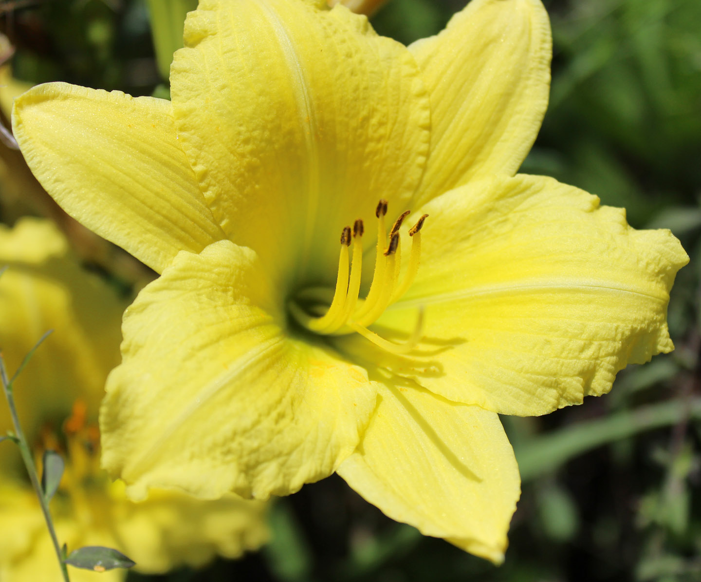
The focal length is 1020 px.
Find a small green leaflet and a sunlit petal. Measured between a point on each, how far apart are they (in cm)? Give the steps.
Small green leaflet: at (98, 559), depth ~ 18.6 cm
Sunlit petal: at (226, 386), depth ~ 18.4 cm
Difference across the image ~ 3.9 cm
Depth difference = 18.6 - 18.4 = 0.2 cm
Total distance = sqrt(difference across the image**2 + depth difference**2) = sqrt(3.9**2 + 0.2**2) = 3.9 cm
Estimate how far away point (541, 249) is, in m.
0.22
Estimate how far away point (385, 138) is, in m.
0.22
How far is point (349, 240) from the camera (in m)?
0.21
